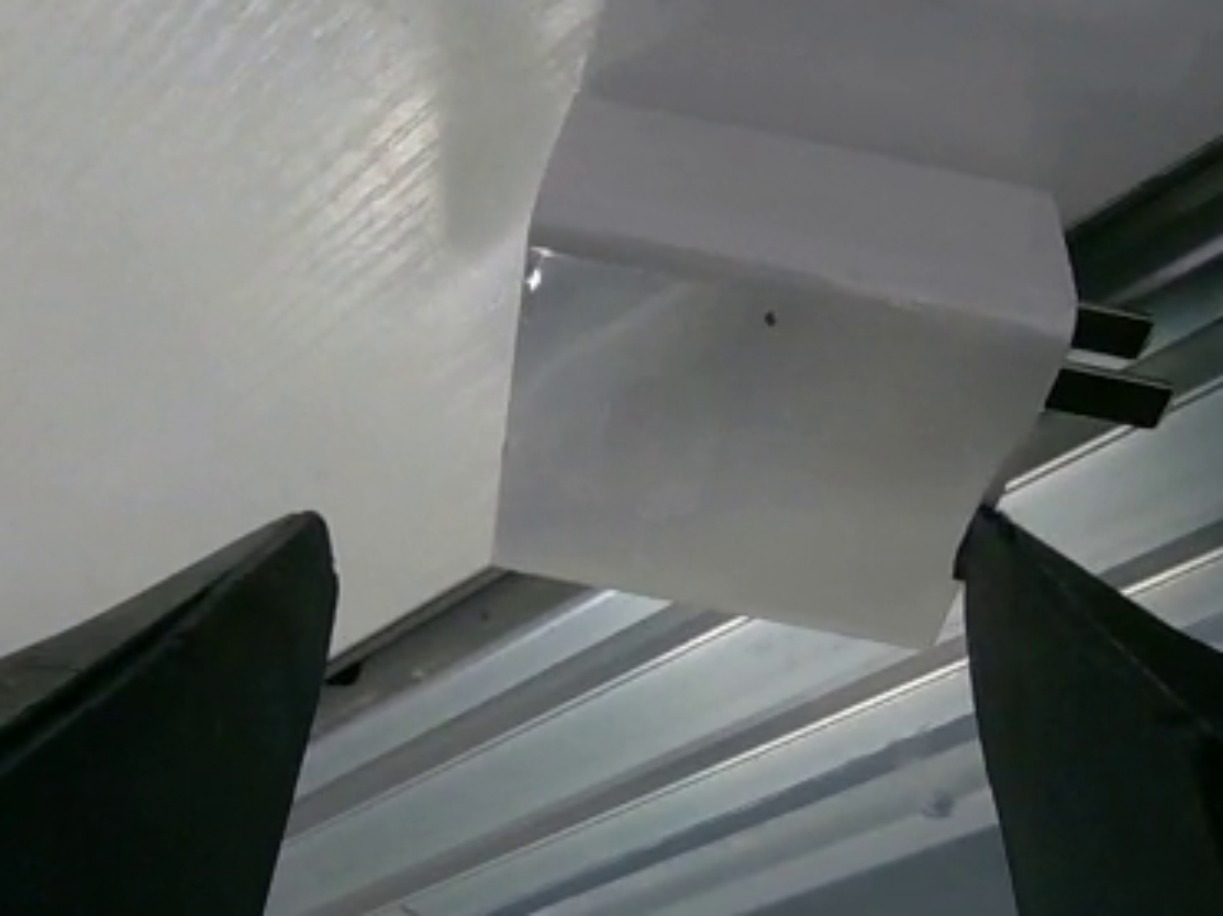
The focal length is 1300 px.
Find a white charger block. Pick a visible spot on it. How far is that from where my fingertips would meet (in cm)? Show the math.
Where the fingertips would meet: at (642, 556), depth ≈ 14.9 cm
White charger block: at (789, 344), depth ≈ 13.2 cm
Forward = object depth − fingertip depth = 13.2 − 14.9 = -1.7 cm
Right of the fingertips ≈ 1.6 cm
Down from the fingertips ≈ -2.4 cm
Distance = √(forward² + right² + down²) = √((-1.7)² + 1.6² + (-2.4)²) = 3.3 cm
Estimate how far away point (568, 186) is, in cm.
13.1
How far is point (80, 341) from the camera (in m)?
0.18
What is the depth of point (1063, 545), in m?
0.19
